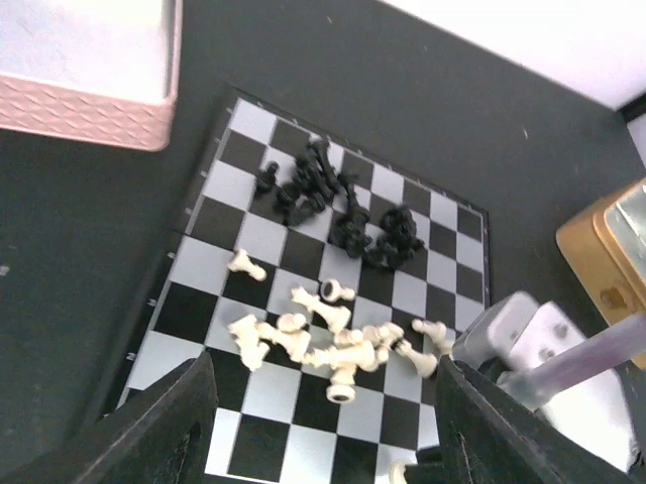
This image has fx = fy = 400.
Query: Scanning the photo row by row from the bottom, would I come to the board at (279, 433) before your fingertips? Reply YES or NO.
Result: YES
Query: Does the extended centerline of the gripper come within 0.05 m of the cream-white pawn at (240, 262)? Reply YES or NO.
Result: NO
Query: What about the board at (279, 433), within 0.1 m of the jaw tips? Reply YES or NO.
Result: NO
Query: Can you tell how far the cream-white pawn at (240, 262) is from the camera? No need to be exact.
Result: ~0.25 m
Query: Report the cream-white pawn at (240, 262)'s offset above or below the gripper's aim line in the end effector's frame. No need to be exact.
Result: down: 0.05 m
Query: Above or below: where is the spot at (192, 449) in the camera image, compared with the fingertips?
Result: below
